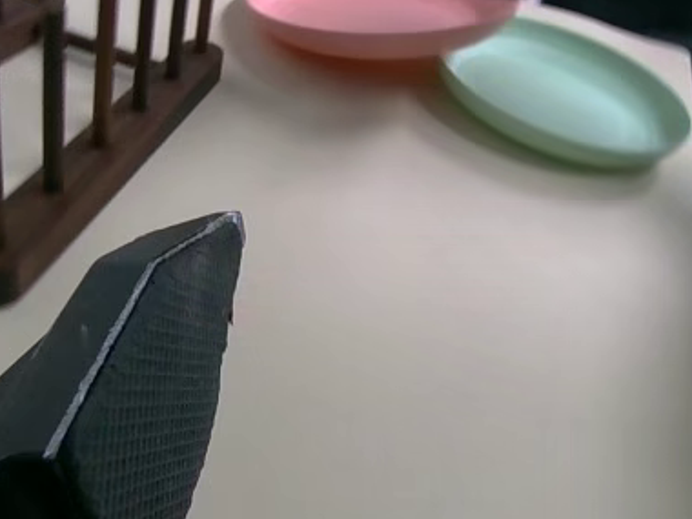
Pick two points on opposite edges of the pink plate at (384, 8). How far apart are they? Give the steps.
Physical span ≈ 17.0 cm
Opposite edges: (252, 8), (516, 8)
Apparent span = 516 - 252 = 264 px
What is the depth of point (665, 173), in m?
0.456
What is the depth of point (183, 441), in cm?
7.9
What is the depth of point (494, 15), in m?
0.470
